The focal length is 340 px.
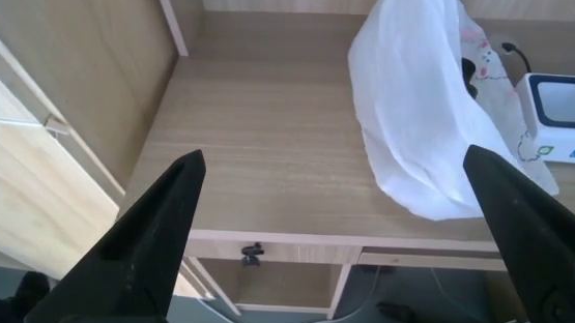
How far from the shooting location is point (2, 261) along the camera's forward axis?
3.942 ft

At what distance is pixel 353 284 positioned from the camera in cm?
106.4

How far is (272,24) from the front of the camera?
666 millimetres

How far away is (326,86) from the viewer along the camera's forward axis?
0.561 metres

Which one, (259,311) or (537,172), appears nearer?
(537,172)

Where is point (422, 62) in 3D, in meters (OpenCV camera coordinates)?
(0.145, -0.106, 0.367)

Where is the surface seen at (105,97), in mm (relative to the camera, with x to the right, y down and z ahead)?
(-236, -82, 455)

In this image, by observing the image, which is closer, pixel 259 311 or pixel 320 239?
pixel 320 239

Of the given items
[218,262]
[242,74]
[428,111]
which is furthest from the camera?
[218,262]

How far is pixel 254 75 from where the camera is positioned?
1.897 ft

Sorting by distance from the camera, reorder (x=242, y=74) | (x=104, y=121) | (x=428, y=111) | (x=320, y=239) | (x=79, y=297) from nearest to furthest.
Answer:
1. (x=79, y=297)
2. (x=428, y=111)
3. (x=320, y=239)
4. (x=104, y=121)
5. (x=242, y=74)

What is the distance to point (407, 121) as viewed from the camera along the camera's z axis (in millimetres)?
387

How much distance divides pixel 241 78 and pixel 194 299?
0.764 m

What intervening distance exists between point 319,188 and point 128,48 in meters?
0.331

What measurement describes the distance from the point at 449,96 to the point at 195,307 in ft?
3.168

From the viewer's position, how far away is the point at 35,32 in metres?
0.344

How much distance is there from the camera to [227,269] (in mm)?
839

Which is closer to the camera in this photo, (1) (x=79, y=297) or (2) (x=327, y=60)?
(1) (x=79, y=297)

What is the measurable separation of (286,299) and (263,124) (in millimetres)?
596

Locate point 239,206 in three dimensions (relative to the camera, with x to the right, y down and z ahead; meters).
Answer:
(-0.059, 0.057, 0.430)

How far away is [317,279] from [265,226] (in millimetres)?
604

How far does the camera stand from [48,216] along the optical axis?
23.70 inches

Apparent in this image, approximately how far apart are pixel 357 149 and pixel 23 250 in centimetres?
83.6
